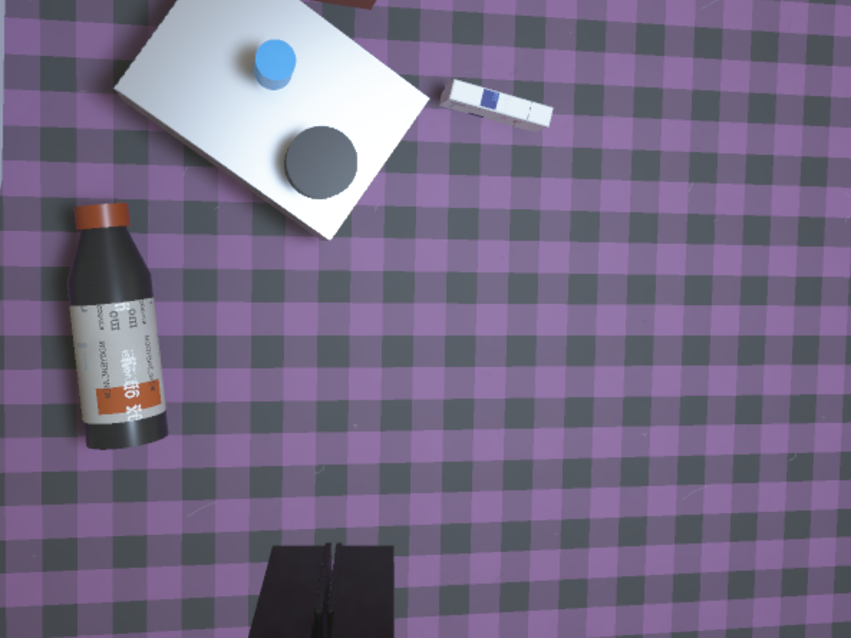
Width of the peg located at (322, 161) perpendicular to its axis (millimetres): 39
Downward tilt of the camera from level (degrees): 77
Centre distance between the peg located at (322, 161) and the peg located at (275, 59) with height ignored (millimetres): 58
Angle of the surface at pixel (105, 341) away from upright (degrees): 83
